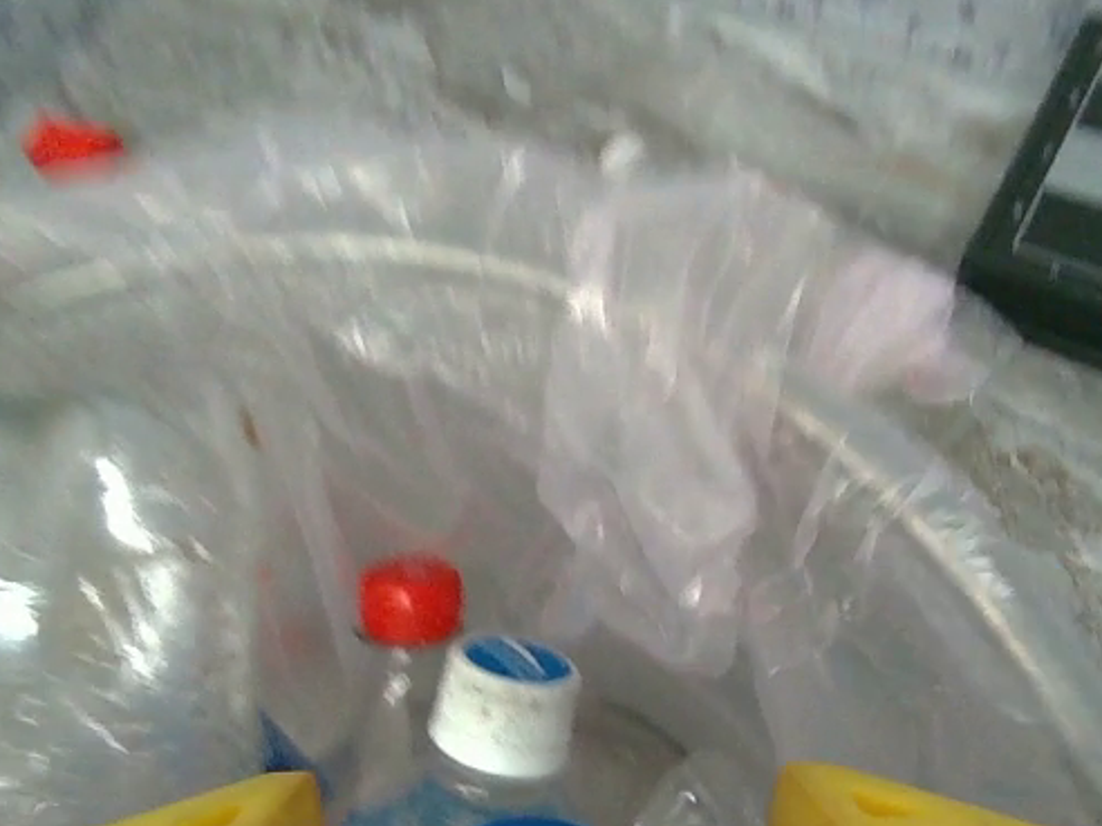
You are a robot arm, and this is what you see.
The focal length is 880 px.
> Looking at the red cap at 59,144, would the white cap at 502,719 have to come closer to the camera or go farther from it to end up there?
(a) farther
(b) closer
a
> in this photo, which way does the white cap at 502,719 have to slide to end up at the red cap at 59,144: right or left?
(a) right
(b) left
b
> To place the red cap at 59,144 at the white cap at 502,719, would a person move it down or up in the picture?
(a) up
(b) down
b
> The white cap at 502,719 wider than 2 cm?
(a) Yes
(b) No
a
